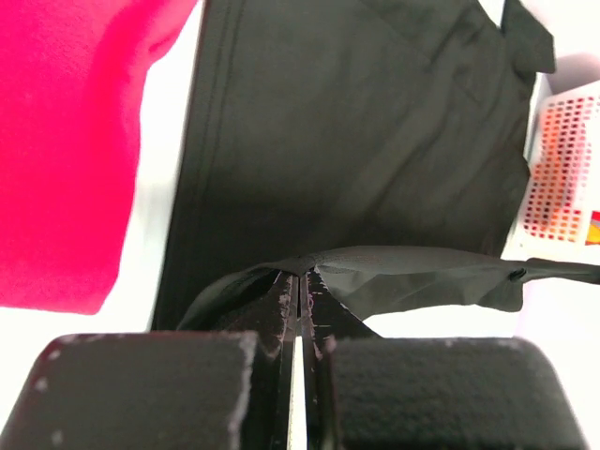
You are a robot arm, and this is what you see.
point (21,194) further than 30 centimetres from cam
No
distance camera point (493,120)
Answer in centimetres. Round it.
47
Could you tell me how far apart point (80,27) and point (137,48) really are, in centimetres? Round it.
2
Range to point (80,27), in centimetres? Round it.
12
